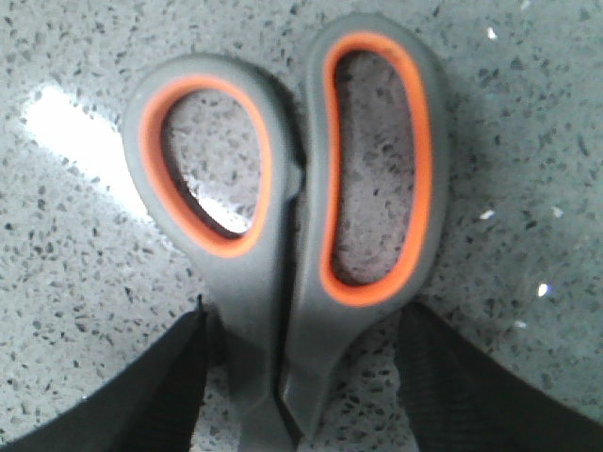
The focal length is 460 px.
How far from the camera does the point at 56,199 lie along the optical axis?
12.1 cm

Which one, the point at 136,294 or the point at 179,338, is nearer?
the point at 179,338

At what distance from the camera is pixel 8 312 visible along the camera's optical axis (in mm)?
125

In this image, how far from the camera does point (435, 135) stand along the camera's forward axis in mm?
110

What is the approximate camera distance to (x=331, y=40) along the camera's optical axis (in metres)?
0.108

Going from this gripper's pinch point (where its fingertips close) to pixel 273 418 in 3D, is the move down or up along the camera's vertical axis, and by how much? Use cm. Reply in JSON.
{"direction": "down", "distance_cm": 2.1}

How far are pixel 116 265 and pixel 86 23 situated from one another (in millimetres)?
61

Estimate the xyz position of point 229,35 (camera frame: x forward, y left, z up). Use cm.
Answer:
(11.5, 1.9, 4.5)

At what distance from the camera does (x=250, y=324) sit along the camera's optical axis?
11.5 centimetres

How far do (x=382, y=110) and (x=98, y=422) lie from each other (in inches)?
3.56

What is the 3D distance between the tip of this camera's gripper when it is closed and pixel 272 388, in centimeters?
1.6

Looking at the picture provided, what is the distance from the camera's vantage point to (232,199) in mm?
121

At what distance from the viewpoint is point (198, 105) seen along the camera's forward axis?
0.117m

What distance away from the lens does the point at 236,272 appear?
0.114 meters

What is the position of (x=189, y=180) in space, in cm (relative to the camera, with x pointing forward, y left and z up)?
(12.0, 3.0, 0.9)

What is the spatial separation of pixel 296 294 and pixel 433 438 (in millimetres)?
43

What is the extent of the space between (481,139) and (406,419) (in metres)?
0.079

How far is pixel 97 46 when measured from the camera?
115 mm

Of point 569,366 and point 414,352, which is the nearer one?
point 414,352

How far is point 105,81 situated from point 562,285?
130 millimetres

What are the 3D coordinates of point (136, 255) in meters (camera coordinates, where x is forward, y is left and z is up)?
(0.123, 0.045, -0.010)

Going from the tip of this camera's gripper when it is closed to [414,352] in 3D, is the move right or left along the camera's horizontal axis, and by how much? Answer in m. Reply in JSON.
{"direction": "right", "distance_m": 0.024}

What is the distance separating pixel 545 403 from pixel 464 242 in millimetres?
56

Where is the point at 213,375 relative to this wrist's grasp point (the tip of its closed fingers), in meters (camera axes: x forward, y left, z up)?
(0.009, 0.026, -0.012)

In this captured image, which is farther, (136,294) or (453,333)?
(136,294)
